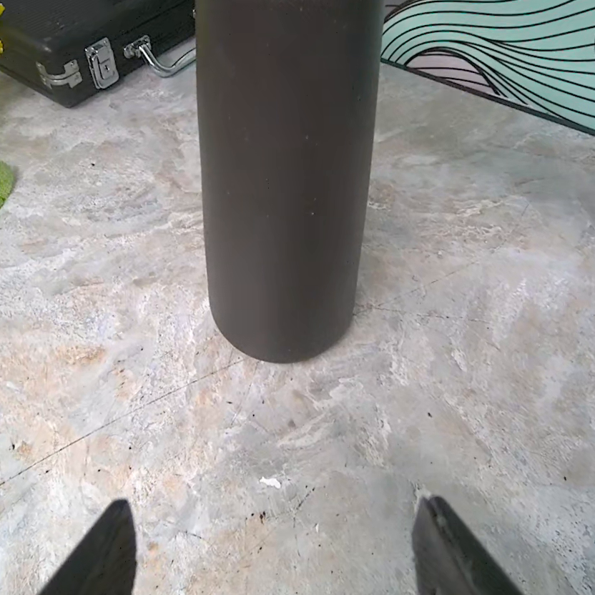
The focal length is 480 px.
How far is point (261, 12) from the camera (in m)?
0.17
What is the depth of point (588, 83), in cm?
48.4
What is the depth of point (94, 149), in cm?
45.6
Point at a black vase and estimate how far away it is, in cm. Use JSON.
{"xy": [289, 43], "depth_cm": 17.9}
